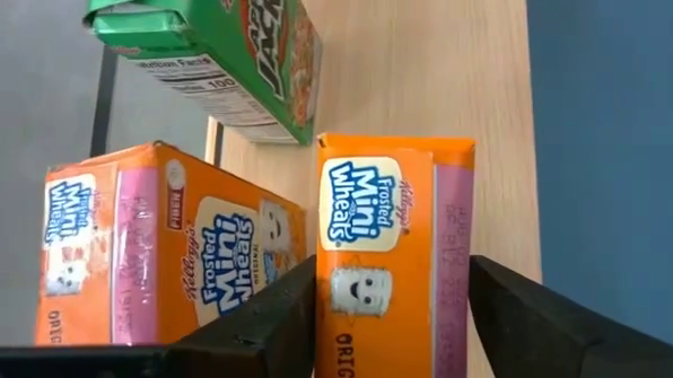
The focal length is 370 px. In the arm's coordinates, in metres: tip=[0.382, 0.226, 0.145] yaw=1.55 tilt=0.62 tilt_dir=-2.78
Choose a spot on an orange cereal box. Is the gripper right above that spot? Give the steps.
Orange cereal box: at (172, 237)
Going straight down, the gripper lands at: (398, 270)
Error right in the image ≈ -0.068 m
Error up in the image ≈ 0.011 m
Image right, in the arm's axes = (cos(yaw), sin(yaw)) = (cos(1.55), sin(1.55)) = (0.021, 1.000)
Image up, in the arm's axes = (-sin(yaw), cos(yaw)) = (-1.000, 0.021)
Move = error right * image right + error up * image up = -0.068 * (0.021, 1.000) + 0.011 * (-1.000, 0.021) = (-0.012, -0.068) m
Goal = tip + move = (0.382, 0.226) + (-0.012, -0.068) = (0.370, 0.158) m
Distance to move = sqrt((-0.012)^2 + (-0.068)^2) = 0.069 m
Lined up (within 0.02 m)? 0.069 >= 0.02, so no
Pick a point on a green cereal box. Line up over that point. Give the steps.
Green cereal box: at (229, 50)
Going straight down, the gripper lands at: (398, 270)
Error right in the image ≈ -0.063 m
Error up in the image ≈ 0.084 m
Image right, in the arm's axes = (cos(yaw), sin(yaw)) = (cos(1.55), sin(1.55)) = (0.021, 1.000)
Image up, in the arm's axes = (-sin(yaw), cos(yaw)) = (-1.000, 0.021)
Move = error right * image right + error up * image up = -0.063 * (0.021, 1.000) + 0.084 * (-1.000, 0.021) = (-0.085, -0.061) m
Goal = tip + move = (0.382, 0.226) + (-0.085, -0.061) = (0.297, 0.165) m
Distance to move = sqrt((-0.085)^2 + (-0.061)^2) = 0.105 m
Lined up already (within 0.02 m)? 0.105 >= 0.02, so no
